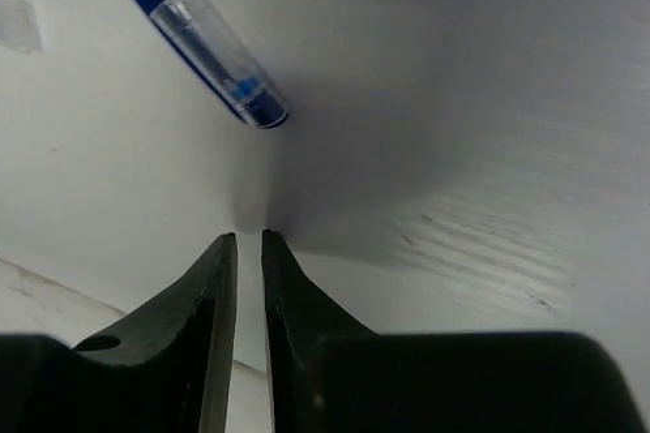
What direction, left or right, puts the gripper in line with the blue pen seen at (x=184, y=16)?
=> left
